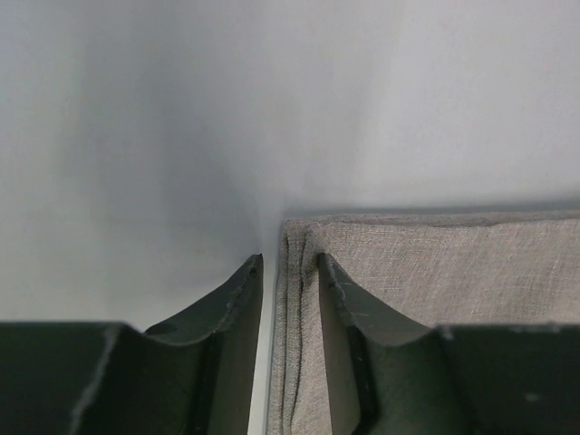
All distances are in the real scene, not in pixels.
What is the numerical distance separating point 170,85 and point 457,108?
128 mm

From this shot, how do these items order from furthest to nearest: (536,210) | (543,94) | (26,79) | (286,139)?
(536,210), (543,94), (286,139), (26,79)

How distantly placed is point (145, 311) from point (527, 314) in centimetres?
20.6

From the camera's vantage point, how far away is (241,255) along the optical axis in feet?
0.484

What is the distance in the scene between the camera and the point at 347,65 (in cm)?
14.2

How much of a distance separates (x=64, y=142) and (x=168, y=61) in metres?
0.043

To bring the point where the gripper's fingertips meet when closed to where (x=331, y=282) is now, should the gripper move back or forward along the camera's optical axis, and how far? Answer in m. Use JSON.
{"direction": "back", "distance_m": 0.037}

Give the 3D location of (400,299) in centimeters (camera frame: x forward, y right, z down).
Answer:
(16.7, 5.0, 4.0)

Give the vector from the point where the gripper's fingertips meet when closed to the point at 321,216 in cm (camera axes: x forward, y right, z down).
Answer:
(0.1, 1.3, -1.8)

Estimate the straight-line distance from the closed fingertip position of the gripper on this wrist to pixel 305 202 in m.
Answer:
0.025

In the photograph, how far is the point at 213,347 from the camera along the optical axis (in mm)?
62

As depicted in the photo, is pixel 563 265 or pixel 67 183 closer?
pixel 67 183

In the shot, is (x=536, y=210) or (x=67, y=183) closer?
(x=67, y=183)

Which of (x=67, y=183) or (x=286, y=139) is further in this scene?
(x=286, y=139)

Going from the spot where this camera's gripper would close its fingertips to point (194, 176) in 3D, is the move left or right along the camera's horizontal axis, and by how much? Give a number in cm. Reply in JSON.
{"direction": "left", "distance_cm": 3.5}

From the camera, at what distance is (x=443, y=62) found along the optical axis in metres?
0.158

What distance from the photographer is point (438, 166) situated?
17.2 cm

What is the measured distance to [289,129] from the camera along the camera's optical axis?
0.460 feet

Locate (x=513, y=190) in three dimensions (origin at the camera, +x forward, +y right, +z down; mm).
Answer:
(196, 122, -14)

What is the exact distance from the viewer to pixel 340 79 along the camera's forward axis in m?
0.142

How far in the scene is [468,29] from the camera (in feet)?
0.519

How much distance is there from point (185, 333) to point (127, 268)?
0.074 m

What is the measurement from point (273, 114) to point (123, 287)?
87 mm

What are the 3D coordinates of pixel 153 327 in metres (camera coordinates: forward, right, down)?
(0.076, -0.030, 0.024)

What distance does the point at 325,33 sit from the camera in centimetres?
13.5

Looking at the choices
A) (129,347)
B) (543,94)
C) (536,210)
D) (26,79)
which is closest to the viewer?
(129,347)
